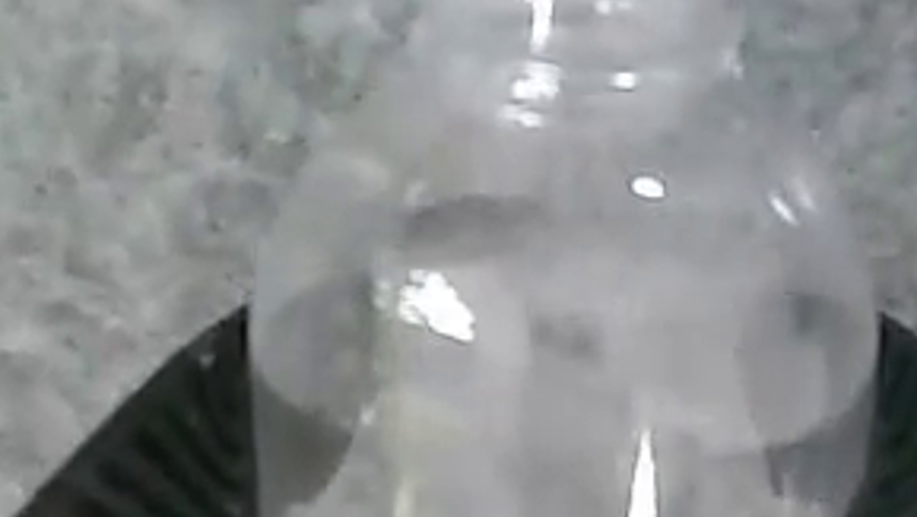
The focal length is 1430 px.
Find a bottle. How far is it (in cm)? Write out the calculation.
Pixel: (563, 328)
Opposite edges: (255, 337), (874, 337)
Size in pixels = 874 - 255 = 619 px
Real size: about 4.9 cm
Distance from the camera = focal length * real size / size in pixels = 1430 * 4.9 / 619 = 11.3 cm
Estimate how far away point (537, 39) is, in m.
0.104
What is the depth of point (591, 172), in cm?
10.7
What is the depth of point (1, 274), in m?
0.116
